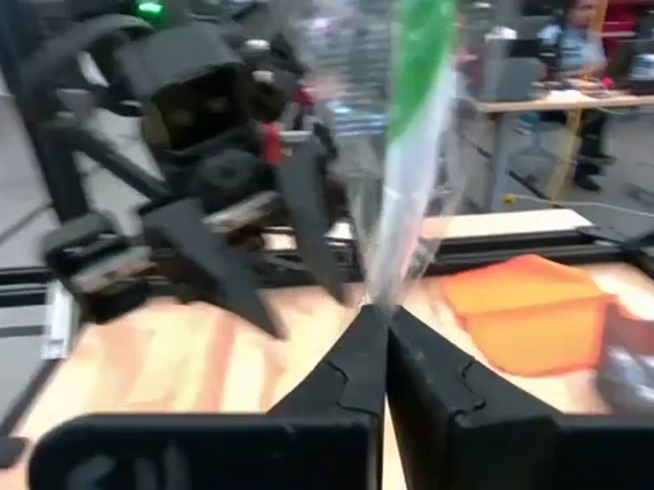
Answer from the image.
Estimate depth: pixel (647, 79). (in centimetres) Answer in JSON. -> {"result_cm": 220.1}
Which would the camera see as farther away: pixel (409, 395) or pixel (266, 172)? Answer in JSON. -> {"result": "pixel (266, 172)"}
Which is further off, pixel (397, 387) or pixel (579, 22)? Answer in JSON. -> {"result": "pixel (579, 22)"}
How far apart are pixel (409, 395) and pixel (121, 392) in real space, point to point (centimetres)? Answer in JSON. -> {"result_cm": 44.2}
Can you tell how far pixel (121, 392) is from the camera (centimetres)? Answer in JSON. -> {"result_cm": 44.1}
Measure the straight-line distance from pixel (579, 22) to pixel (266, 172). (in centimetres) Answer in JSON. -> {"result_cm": 312.4}
